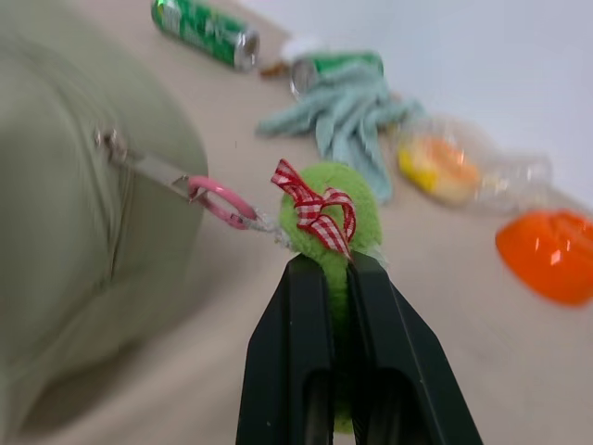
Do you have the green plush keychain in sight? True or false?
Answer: true
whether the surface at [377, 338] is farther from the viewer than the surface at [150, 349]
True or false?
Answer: false
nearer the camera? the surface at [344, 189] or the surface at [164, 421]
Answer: the surface at [344, 189]
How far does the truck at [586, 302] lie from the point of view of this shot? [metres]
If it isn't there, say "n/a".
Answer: n/a
